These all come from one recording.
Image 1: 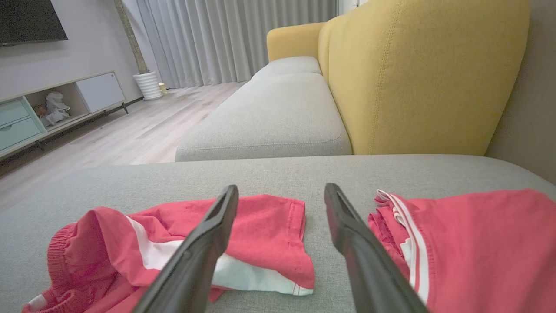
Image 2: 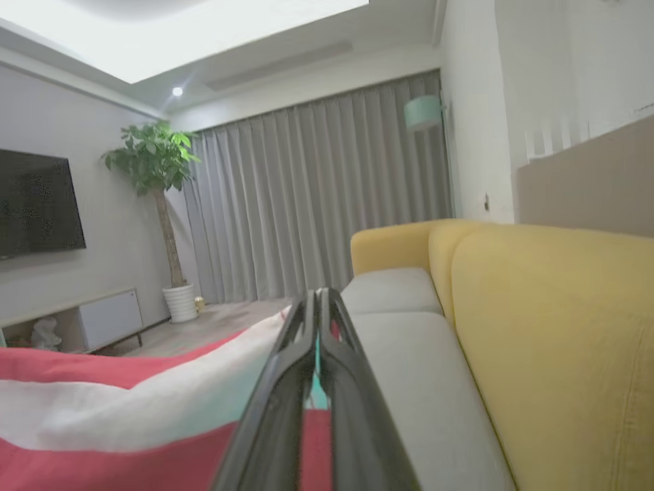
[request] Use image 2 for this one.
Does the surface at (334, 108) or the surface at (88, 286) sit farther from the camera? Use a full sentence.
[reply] Between the surface at (334, 108) and the surface at (88, 286), the object deeper in the scene is the surface at (334, 108).
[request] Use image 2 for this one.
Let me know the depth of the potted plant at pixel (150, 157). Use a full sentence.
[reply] The potted plant at pixel (150, 157) is at a depth of 321 cm.
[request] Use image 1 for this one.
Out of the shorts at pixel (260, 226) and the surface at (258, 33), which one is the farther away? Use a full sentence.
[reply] Ranking the shorts at pixel (260, 226) and the surface at (258, 33) by depth, the farther comes out as the surface at (258, 33).
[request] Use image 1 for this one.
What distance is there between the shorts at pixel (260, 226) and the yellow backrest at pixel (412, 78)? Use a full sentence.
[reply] The 3D distance between the shorts at pixel (260, 226) and the yellow backrest at pixel (412, 78) comes to 44 cm.
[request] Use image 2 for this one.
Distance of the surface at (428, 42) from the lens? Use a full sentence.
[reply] The surface at (428, 42) has a depth from the camera of 341 cm.
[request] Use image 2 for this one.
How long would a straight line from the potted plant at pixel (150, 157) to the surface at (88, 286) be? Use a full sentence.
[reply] A straight line from the potted plant at pixel (150, 157) to the surface at (88, 286) would be 133 cm long.
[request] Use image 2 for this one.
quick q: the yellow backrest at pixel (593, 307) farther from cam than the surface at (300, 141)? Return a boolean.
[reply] false
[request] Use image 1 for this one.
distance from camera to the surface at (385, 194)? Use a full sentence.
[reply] The surface at (385, 194) has a depth from the camera of 27 cm.
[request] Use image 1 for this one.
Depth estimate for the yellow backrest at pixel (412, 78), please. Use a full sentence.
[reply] The depth of the yellow backrest at pixel (412, 78) is 44 cm.
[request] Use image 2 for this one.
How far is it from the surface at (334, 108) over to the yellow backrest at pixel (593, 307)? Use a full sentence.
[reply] A string stretched from the surface at (334, 108) to the yellow backrest at pixel (593, 307) would measure 366 cm.
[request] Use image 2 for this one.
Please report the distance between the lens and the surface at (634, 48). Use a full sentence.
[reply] The estimated depth of the surface at (634, 48) from the camera is 108 cm.
